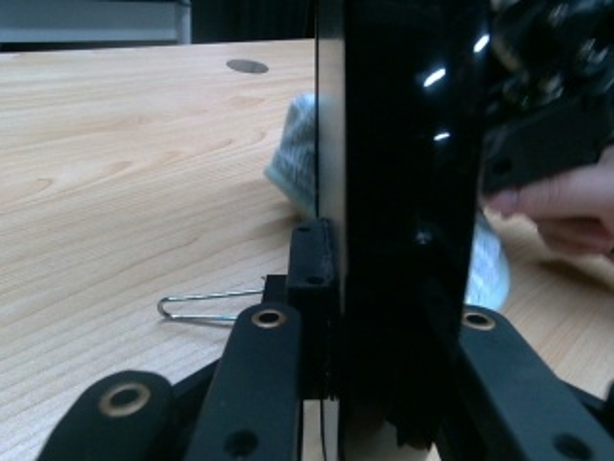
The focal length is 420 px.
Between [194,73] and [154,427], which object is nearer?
[154,427]

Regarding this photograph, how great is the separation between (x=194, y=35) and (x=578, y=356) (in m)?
2.163

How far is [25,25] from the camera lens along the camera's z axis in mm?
1430

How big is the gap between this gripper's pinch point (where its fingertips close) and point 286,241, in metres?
0.138

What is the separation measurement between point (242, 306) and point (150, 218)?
85 millimetres

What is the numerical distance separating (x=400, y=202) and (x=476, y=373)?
29 millimetres

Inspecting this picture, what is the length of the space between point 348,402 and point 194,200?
0.727 ft

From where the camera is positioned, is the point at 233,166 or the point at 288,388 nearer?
the point at 288,388

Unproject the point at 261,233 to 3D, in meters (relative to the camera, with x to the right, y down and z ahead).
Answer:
(-0.027, 0.002, 0.251)

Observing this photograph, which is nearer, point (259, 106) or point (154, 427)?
point (154, 427)

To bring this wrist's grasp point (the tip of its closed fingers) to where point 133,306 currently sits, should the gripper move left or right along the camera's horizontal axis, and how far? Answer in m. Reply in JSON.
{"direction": "left", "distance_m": 0.091}

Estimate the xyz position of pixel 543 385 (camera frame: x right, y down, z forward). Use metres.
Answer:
(0.033, 0.022, 0.058)

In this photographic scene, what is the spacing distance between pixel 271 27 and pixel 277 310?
2516mm

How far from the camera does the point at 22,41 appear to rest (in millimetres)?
1451

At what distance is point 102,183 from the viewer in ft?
0.864

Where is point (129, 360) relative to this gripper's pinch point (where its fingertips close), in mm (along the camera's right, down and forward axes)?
(-83, 46, 59)

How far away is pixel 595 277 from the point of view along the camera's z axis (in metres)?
0.274

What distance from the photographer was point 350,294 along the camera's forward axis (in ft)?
0.187

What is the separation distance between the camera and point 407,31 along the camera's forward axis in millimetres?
46

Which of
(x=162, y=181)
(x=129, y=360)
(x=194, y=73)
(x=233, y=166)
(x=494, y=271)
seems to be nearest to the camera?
(x=129, y=360)

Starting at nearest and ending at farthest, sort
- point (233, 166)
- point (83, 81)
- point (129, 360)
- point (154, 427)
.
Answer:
point (154, 427) → point (129, 360) → point (233, 166) → point (83, 81)

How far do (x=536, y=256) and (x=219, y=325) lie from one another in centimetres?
21.7

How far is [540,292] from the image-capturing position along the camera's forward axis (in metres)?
0.252

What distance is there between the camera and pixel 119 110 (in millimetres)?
345

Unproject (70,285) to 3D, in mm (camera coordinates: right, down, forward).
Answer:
(-113, 26, 197)

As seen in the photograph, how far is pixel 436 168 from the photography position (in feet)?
0.168

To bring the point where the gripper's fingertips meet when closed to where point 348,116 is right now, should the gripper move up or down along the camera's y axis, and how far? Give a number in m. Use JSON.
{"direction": "up", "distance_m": 0.021}
